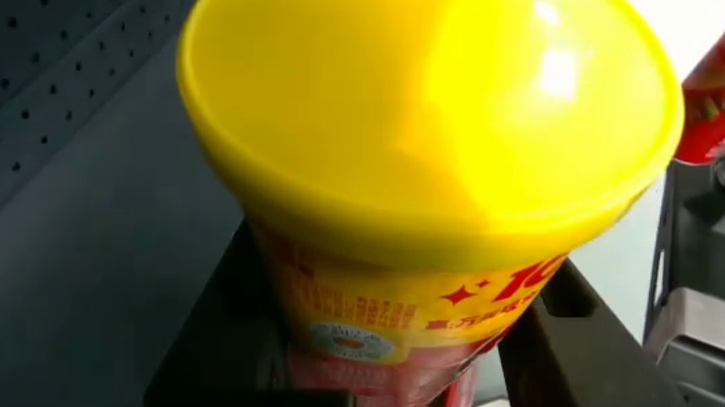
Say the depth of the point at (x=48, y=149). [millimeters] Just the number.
307

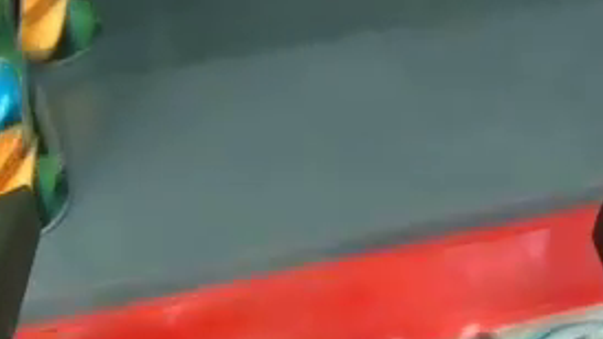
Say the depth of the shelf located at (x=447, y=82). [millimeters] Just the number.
341

